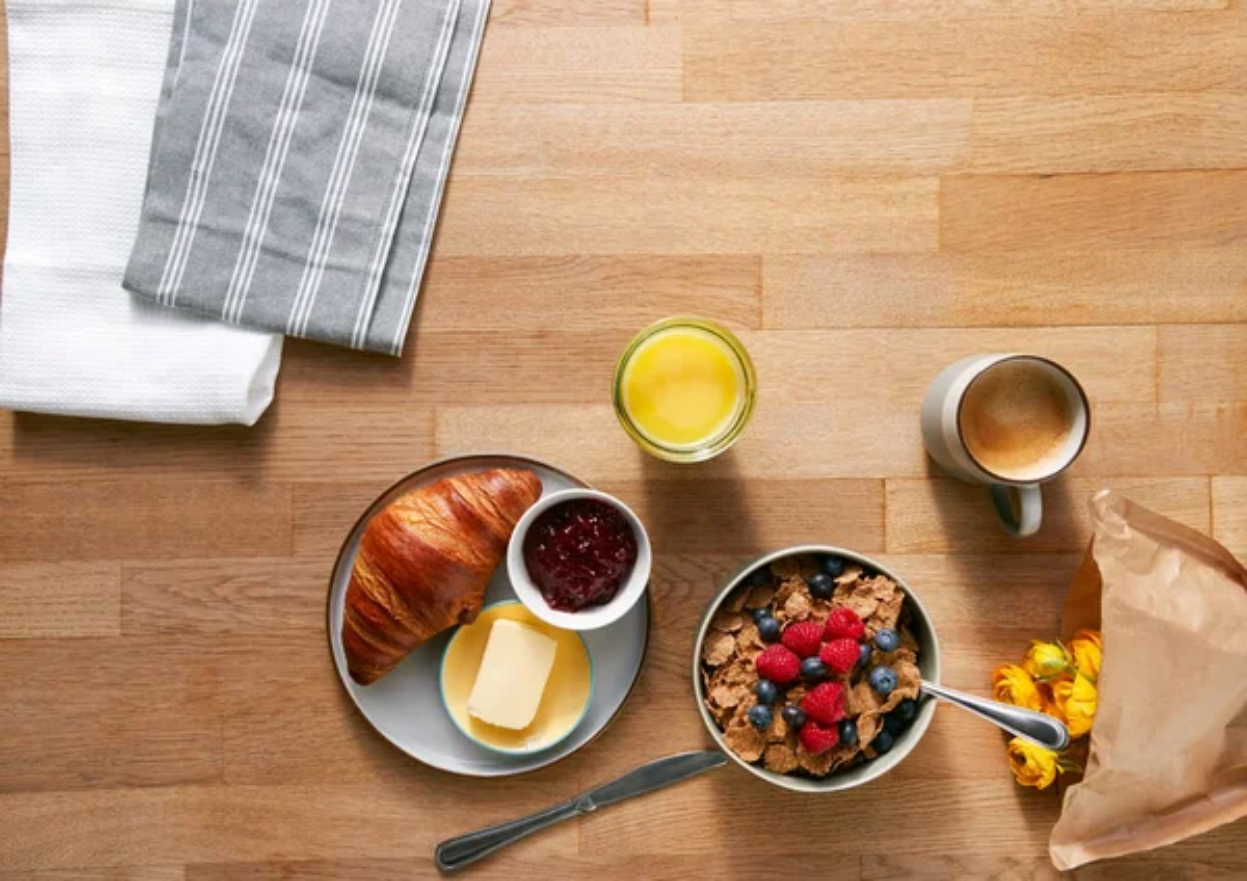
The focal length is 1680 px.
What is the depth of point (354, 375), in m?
1.09
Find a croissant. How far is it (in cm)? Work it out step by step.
Position in the image: (429, 564)
Endpoints: (348, 668), (510, 468)
Size in the image = √((510 - 348)² + (668 - 468)²) = 257 px
Actual size ≈ 15.8 cm
Distance = focal length · actual size / size in the image = 1680 · 15.8 / 257 = 103.3 cm
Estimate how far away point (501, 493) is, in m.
1.03
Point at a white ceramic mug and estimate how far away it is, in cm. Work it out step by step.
Position in the image: (973, 462)
Endpoints: (963, 358), (1042, 518)
Size in the image = √((1042 - 963)² + (518 - 358)²) = 178 px
Actual size ≈ 11.0 cm
Distance = focal length · actual size / size in the image = 1680 · 11.0 / 178 = 103.8 cm
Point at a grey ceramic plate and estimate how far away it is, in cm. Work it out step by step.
Position in the image: (420, 668)
Endpoints: (333, 580), (607, 722)
Size in the image = √((607 - 333)² + (722 - 580)²) = 309 px
Actual size ≈ 19.6 cm
Distance = focal length · actual size / size in the image = 1680 · 19.6 / 309 = 106.6 cm
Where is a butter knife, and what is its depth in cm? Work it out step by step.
Position in the image: (574, 807)
Endpoints: (433, 861), (722, 753)
Size in the image = √((722 - 433)² + (861 - 753)²) = 309 px
Actual size ≈ 19.8 cm
Distance = focal length · actual size / size in the image = 1680 · 19.8 / 309 = 107.7 cm
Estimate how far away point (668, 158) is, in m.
1.09
